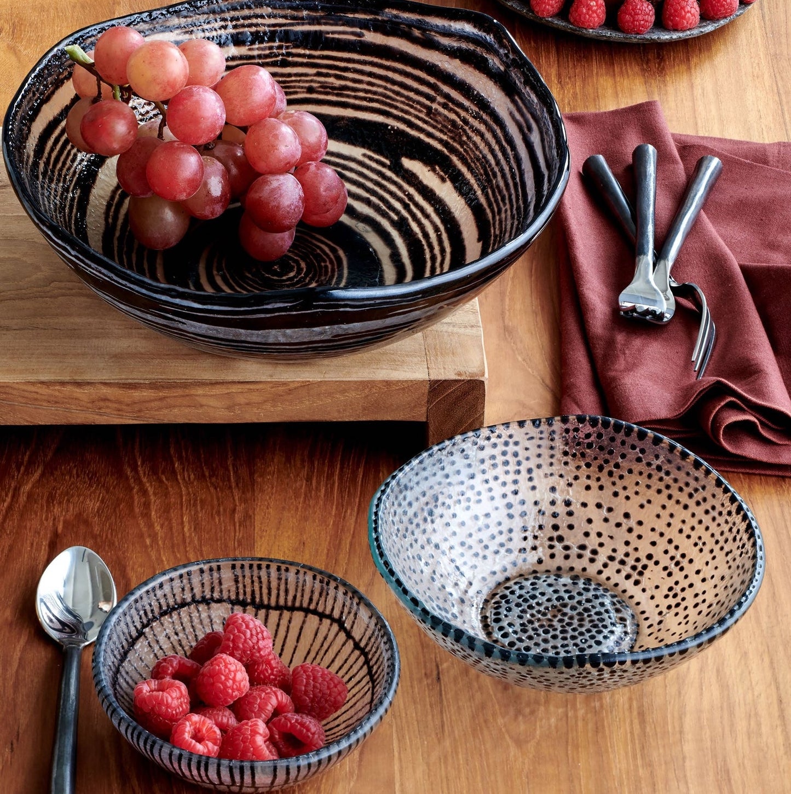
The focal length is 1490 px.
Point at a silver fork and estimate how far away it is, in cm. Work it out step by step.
Location: (628, 227)
Edge pixels: (588, 157), (712, 349)
Size in the image = √((712 - 588)² + (349 - 157)²) = 229 px
Real size ≈ 11.8 cm
Distance from the camera = focal length · real size / size in the image = 1490 · 11.8 / 229 = 76.8 cm
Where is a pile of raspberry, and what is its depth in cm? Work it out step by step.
Location: (238, 698)
Edge pixels: (135, 691), (345, 701)
Size in the image = √((345 - 135)² + (701 - 691)²) = 210 px
Real size ≈ 7.6 cm
Distance from the camera = focal length · real size / size in the image = 1490 · 7.6 / 210 = 53.9 cm
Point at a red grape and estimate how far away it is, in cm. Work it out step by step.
Location: (157, 221)
Edge pixels: (128, 209), (186, 232)
Size in the image = √((186 - 128)² + (232 - 209)²) = 62 px
Real size ≈ 2.6 cm
Distance from the camera = focal length · real size / size in the image = 1490 · 2.6 / 62 = 62.5 cm
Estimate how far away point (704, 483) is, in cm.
60.1
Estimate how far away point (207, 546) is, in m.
0.633
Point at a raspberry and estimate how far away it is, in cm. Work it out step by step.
Location: (317, 691)
Edge pixels: (292, 672), (339, 707)
Size in the image = √((339 - 292)² + (707 - 672)²) = 59 px
Real size ≈ 2.2 cm
Distance from the camera = focal length · real size / size in the image = 1490 · 2.2 / 59 = 55.6 cm
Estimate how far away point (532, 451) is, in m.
0.629
